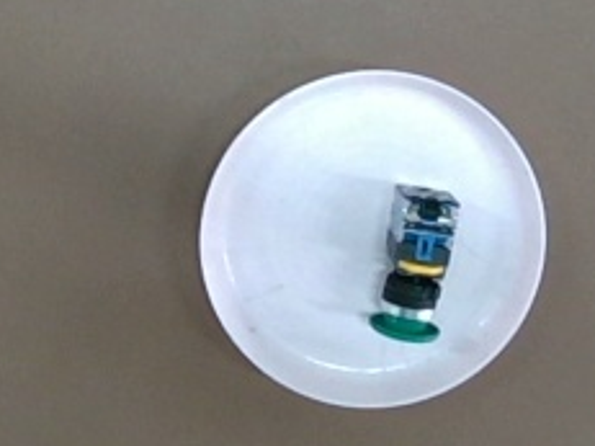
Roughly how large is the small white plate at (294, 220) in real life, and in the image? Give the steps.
Real size ≈ 18.6 cm
Opposite edges: (202, 238), (544, 238)
Apparent size = 544 − 202 = 342 px
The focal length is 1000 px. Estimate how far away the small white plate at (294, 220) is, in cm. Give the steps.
Distance from the camera = focal length × real size ÷ apparent size = 1000 × 18.6 ÷ 342 = 54.4 cm
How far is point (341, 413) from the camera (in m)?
0.566
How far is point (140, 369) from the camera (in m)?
0.562
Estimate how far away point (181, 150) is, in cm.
54.7
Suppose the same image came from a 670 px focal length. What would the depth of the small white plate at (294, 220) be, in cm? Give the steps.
Distance from the camera = focal length × real size ÷ apparent size = 670 × 18.6 ÷ 342 = 36.4 cm
